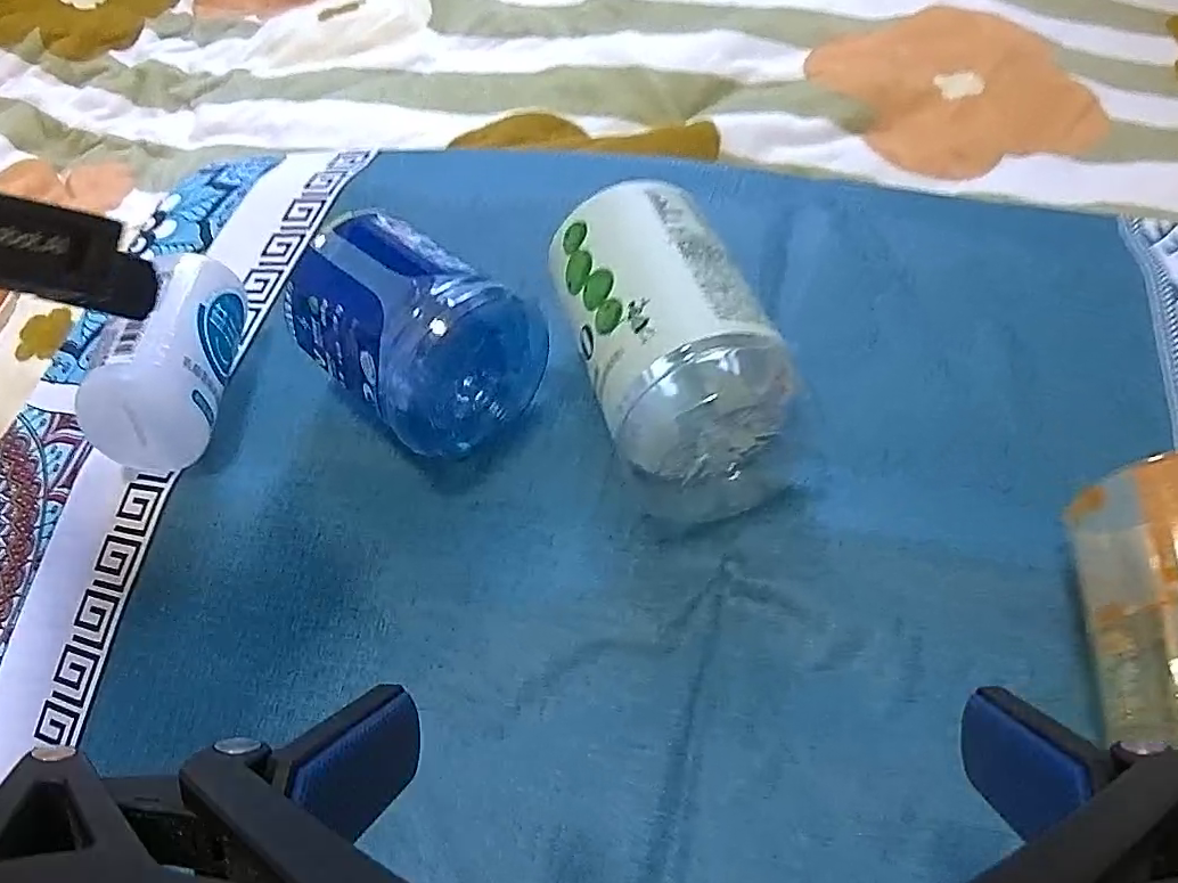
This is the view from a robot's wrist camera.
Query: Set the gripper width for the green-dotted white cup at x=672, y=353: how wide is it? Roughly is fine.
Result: About 2 inches.
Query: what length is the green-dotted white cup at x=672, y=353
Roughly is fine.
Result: Approximately 5 inches.
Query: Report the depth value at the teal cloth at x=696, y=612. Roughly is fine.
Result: Approximately 11 inches.
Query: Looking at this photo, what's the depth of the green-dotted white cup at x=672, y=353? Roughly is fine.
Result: I'd say 10 inches.
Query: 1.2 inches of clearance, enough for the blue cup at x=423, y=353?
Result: No.
